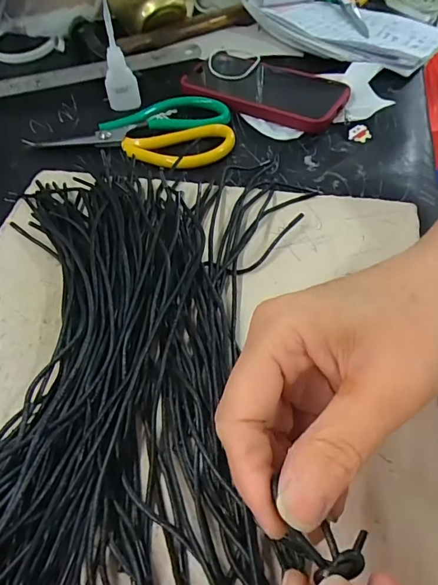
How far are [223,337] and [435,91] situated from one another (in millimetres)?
622

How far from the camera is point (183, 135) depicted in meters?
0.427

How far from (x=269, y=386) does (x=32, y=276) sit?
0.209m

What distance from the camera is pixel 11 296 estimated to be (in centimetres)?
29.0

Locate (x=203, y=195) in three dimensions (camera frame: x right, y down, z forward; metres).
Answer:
(-0.011, -0.073, 0.335)

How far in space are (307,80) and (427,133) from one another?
0.140 metres

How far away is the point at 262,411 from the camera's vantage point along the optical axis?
0.155 meters

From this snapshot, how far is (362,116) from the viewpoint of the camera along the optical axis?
1.418ft

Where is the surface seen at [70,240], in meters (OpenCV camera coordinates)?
(-0.095, -0.033, 0.285)

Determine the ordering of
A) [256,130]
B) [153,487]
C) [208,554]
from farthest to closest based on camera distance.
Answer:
[256,130], [153,487], [208,554]

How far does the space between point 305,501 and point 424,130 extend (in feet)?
1.334

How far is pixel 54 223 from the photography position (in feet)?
0.996

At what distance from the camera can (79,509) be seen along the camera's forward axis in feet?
0.659

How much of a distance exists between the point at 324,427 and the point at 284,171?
0.292 meters

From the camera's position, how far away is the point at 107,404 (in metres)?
0.226

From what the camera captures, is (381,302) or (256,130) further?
(256,130)

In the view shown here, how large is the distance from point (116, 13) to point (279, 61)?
20.3cm

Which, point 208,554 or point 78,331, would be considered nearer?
point 208,554

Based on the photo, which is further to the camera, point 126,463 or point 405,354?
point 126,463

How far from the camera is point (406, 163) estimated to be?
39.7 centimetres

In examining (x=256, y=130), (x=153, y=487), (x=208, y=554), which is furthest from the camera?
(x=256, y=130)

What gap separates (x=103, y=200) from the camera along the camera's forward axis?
1.035ft

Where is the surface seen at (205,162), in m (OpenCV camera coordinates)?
(-0.012, -0.117, 0.401)
